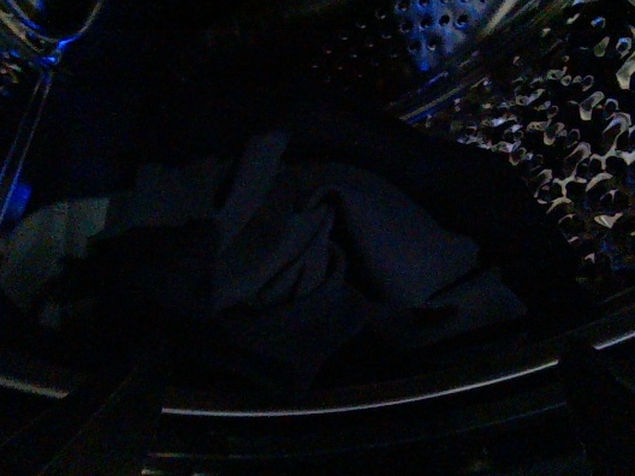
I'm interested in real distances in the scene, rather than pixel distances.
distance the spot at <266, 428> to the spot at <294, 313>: 5.2 cm.
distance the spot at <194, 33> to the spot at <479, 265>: 35.3 cm.
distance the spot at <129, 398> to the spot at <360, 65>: 46.0 cm.
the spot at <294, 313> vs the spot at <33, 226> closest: The spot at <294, 313>.
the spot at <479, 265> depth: 27.2 cm.
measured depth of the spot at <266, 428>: 20.7 cm.
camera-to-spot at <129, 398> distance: 8.1 cm.
